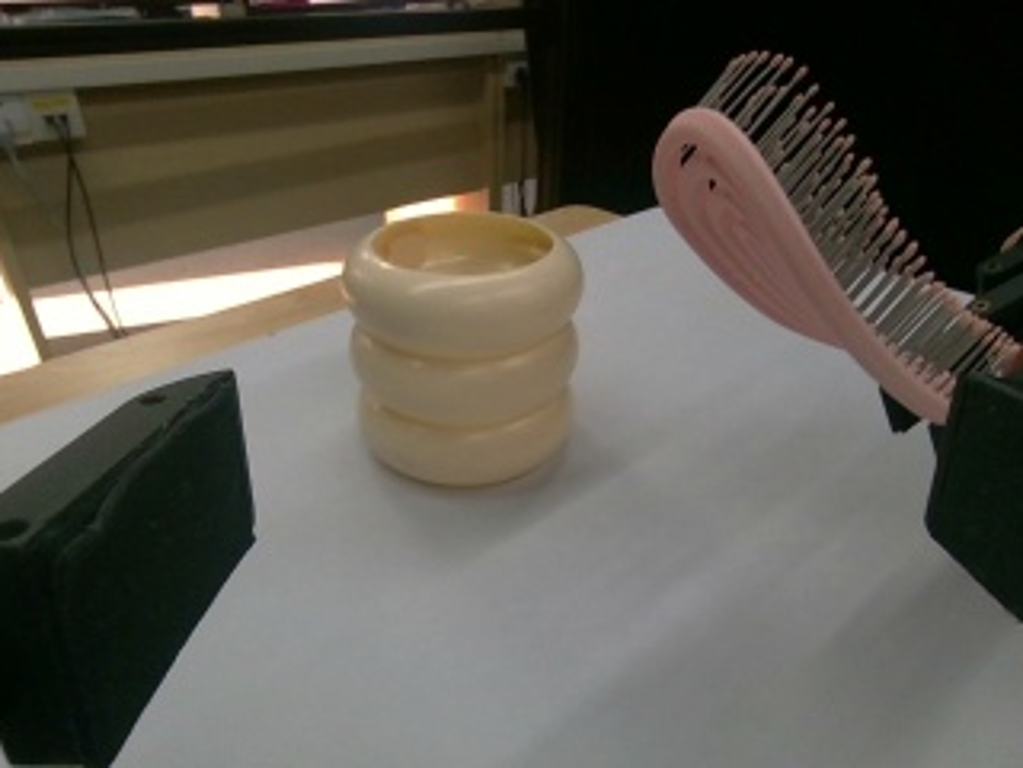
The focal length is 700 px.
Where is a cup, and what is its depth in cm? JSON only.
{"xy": [468, 340], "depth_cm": 26.7}
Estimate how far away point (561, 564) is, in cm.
27.3
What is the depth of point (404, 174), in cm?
175.9
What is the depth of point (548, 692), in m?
0.23
